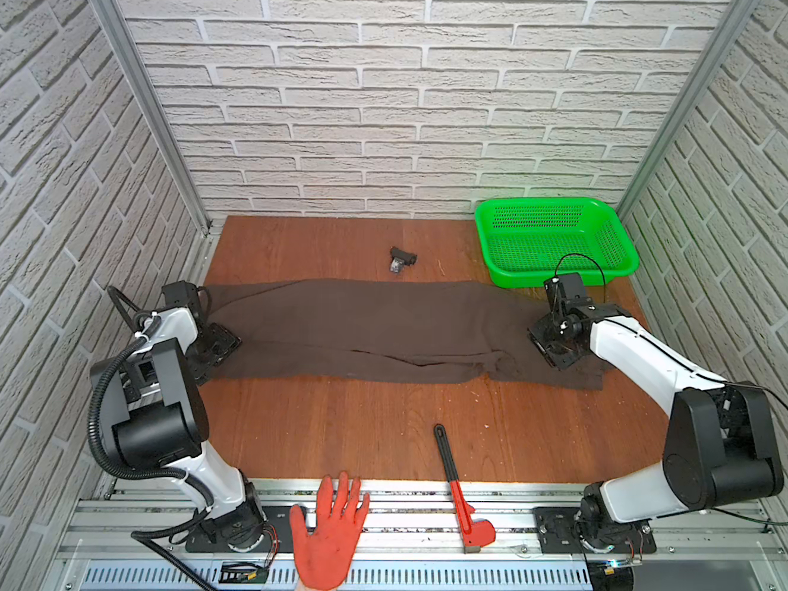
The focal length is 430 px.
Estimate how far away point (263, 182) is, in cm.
117.3
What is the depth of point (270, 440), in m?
0.853
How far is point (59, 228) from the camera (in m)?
0.716
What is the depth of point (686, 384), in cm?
48.4
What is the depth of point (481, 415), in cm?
89.2
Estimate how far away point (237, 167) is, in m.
1.138
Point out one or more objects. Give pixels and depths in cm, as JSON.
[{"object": "red work glove", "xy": [331, 549], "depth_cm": 71.8}, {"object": "red black pipe wrench", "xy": [475, 534], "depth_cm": 74.3}, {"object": "small black clamp part", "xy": [399, 258], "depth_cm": 113.8}]
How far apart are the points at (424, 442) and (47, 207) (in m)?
0.779
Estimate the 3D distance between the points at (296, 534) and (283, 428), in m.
0.195
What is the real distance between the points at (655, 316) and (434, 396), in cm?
63.6
